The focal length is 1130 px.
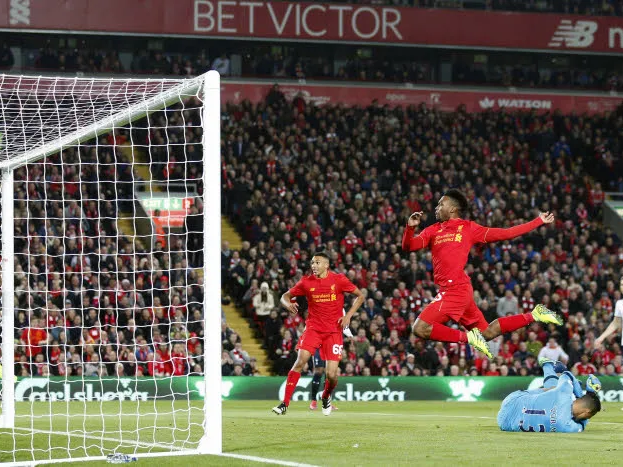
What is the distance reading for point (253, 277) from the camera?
88.4ft

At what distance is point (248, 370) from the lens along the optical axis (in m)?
24.5

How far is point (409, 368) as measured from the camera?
83.8ft

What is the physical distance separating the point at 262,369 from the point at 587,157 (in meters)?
17.0

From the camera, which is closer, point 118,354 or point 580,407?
point 580,407

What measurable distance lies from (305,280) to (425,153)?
18.8 m

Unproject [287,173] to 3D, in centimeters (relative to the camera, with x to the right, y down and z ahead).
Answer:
(-67, -168, 3165)

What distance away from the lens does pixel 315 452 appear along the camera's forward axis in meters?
10.0

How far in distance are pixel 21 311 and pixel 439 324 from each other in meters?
11.5

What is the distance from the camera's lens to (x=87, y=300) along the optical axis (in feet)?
77.2

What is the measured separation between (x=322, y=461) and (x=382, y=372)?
16207 millimetres

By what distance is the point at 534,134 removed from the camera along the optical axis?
3752 cm

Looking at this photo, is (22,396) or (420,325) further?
(22,396)

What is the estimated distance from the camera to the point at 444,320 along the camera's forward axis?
1315 cm

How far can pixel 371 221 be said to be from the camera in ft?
99.1

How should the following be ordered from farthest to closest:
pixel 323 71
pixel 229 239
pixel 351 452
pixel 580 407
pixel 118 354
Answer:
pixel 323 71
pixel 229 239
pixel 118 354
pixel 580 407
pixel 351 452

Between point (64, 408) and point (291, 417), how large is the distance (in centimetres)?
558

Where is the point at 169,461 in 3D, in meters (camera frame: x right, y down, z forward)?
(-1.19, 1.91, 9.43)

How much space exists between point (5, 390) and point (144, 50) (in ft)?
88.4

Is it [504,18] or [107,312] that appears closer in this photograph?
[107,312]

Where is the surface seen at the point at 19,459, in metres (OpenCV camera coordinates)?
(-2.52, 1.95, 9.72)

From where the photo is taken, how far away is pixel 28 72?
3588 centimetres

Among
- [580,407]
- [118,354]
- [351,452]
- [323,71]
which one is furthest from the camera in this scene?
[323,71]
